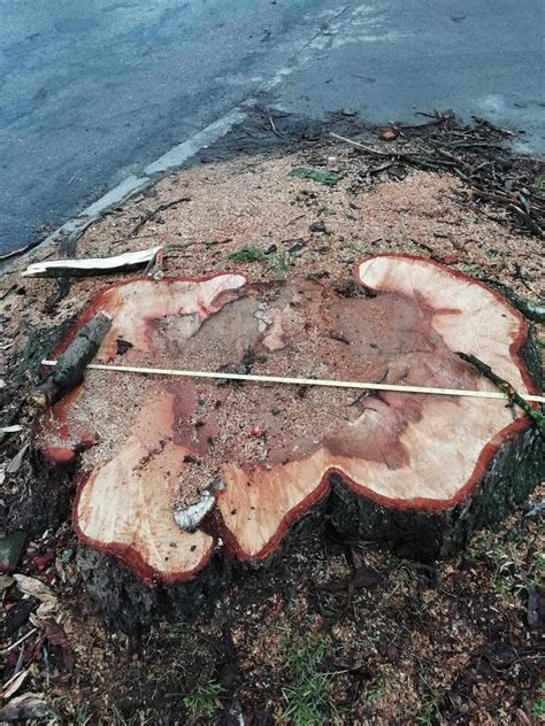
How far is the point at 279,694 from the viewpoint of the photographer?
1.76 meters

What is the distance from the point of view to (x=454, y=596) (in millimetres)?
1929

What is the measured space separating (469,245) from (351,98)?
8.84ft

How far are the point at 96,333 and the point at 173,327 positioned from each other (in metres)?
0.28

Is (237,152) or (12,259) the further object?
(237,152)

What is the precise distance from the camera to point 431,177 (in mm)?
3828

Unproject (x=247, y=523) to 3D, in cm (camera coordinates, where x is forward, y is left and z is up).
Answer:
(167, 7, -46)

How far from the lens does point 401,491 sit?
5.64 ft

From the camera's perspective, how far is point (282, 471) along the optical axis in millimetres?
1760

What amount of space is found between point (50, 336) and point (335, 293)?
124cm

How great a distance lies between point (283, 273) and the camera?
2.84 metres

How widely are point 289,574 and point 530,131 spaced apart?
13.6 ft

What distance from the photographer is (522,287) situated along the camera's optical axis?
2945 mm

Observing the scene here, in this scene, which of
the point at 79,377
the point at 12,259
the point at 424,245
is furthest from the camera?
the point at 12,259

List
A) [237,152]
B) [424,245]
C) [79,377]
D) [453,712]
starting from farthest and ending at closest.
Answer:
1. [237,152]
2. [424,245]
3. [79,377]
4. [453,712]

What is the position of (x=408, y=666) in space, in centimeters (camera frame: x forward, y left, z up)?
(180, -41, -93)

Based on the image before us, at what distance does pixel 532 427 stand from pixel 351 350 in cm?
64

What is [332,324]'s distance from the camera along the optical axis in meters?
2.17

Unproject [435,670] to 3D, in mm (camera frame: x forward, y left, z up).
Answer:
(1791, -494, -934)

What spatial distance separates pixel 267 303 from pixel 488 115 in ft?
11.9

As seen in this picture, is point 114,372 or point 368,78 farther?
point 368,78

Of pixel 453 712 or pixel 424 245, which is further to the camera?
pixel 424 245

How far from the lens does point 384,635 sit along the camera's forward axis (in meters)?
1.86
